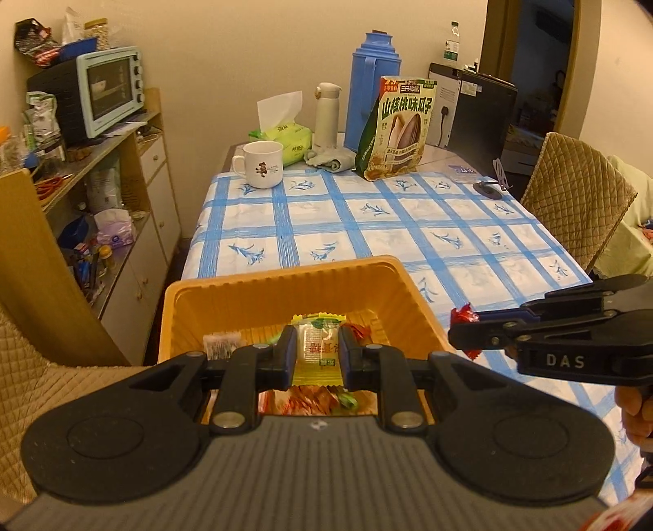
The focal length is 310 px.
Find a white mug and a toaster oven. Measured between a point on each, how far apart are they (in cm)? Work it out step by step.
White mug: at (263, 163), depth ≈ 57.5 cm
Toaster oven: at (106, 90), depth ≈ 77.6 cm
Gap in the image plane ≈ 78.1 cm
Depth gap = 77.6 − 57.5 = 20.1 cm
Total distance = √(gap in the image plane² + depth gap²) = √(78.1² + 20.1²) = 80.6 cm
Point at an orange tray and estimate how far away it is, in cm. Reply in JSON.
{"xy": [286, 286], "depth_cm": 33.4}
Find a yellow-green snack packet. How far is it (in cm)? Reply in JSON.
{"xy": [318, 351], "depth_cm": 13.8}
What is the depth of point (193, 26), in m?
0.894
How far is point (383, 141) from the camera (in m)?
0.615
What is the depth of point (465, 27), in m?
0.959
